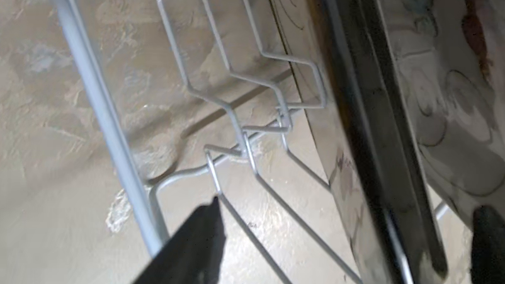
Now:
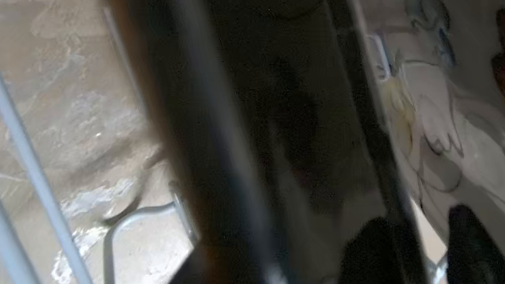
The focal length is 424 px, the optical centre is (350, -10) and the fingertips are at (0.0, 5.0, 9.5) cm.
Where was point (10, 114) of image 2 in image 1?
[91, 78]
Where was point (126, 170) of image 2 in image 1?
[166, 138]
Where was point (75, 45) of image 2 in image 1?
[129, 30]
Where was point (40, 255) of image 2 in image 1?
[97, 204]
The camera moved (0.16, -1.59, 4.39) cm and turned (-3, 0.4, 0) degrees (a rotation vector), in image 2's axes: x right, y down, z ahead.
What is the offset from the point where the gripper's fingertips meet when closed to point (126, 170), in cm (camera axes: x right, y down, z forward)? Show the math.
Same point in image 1: (166, 138)
Lens distortion: small
With the camera's turn undone = (166, 138) rotated by (3, -0.4, 0) degrees = (166, 114)
Shift in y = 114 - 170 = -56 px
Pixels from centre = 114 - (-10) = 124 px
Depth = (focal length × move down - pixels from centre × move ahead) / shift = (424 × (-1.59) - 124 × 4.39) / (-56) = (-674.16 - 544.36) / (-56) = -1218.52 / (-56) = 21.8 cm
Right of the camera ≈ -11.5 cm
Down from the camera ≈ 8.7 cm
Offset = (right, down, depth) - fingertips = (-11.5, 8.7, 21.8) - (0.0, 5.0, 9.5) = (-11.5, 3.7, 12.3) cm
Would closing now pinch that exact spot? no
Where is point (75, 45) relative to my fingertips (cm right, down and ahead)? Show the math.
Same point in image 1: (129, 30)
Lens distortion: small
With the camera's turn undone = (129, 30) rotated by (3, -0.4, 0) degrees = (126, 8)
Shift in x = 126 - 75 = 51 px
Pixels from centre = 126 - 350 = -224 px
Depth = (focal length × move right - pixels from centre × move ahead) / shift = (424 × 0.16 - (-224) × 4.39) / 51 = (67.84 - (-983.36)) / 51 = 1051.2 / 51 = 20.6 cm
Right of the camera ≈ -13.3 cm
Down from the camera ≈ 2.5 cm
Offset = (right, down, depth) - fingertips = (-13.3, 2.5, 20.6) - (0.0, 5.0, 9.5) = (-13.3, -2.5, 11.1) cm
Would closing now pinch that exact spot? no
